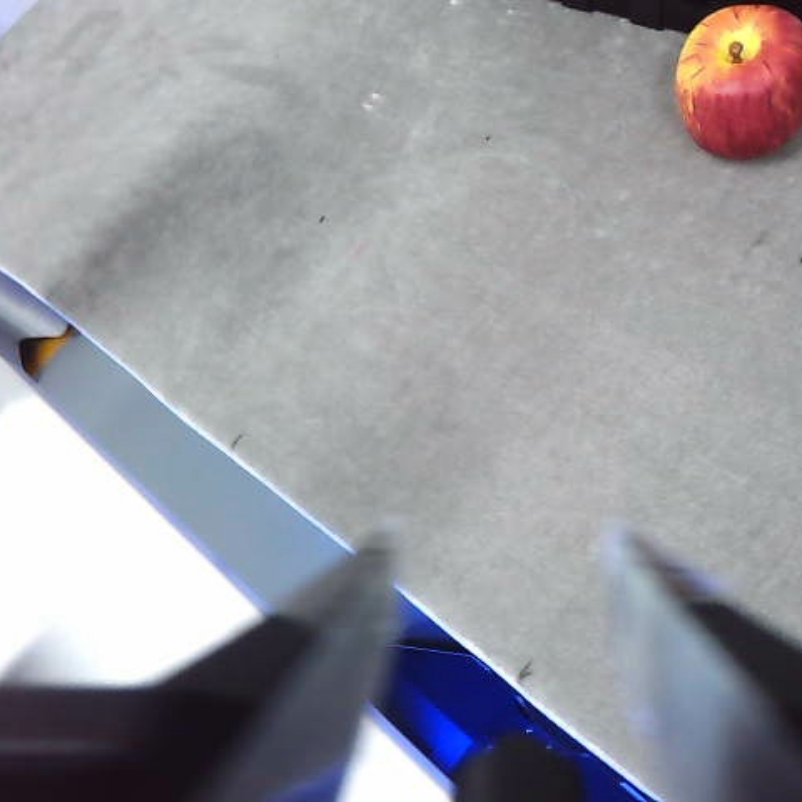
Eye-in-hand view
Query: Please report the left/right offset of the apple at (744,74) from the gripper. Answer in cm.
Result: 11.7 cm to the right
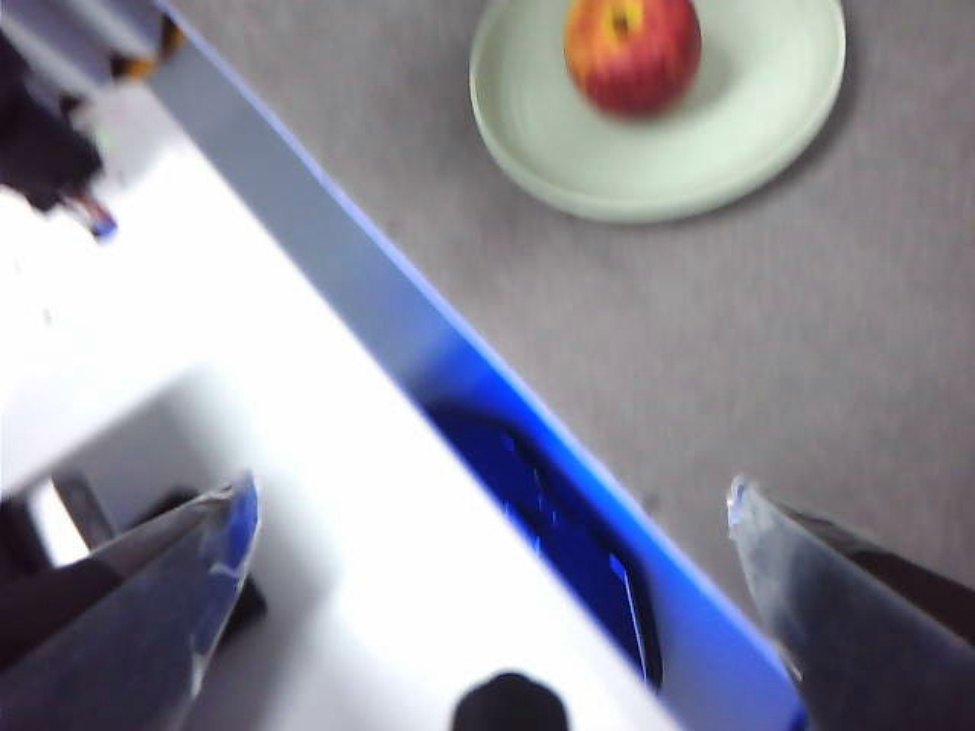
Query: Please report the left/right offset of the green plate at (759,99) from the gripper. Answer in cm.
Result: 14.0 cm to the right
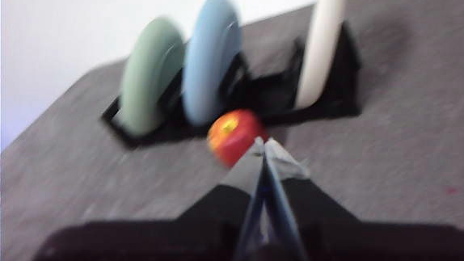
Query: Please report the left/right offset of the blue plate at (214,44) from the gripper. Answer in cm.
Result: 6.2 cm to the left
